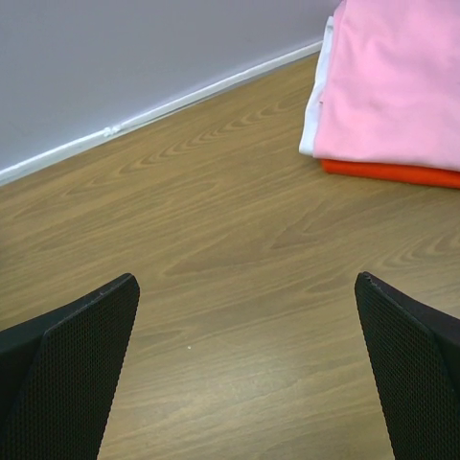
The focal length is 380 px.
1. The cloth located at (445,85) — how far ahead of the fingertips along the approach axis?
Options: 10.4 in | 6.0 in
10.4 in
